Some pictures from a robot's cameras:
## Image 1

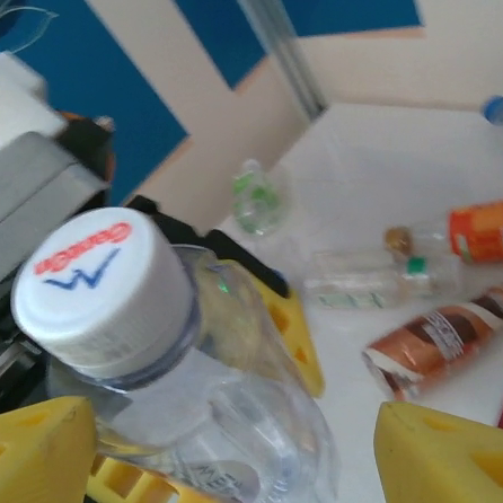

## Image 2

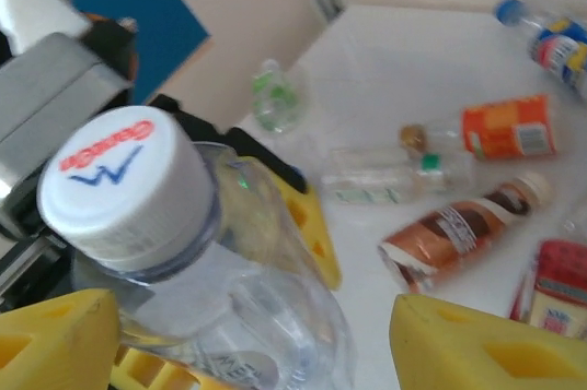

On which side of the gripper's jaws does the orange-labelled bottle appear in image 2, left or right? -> Right.
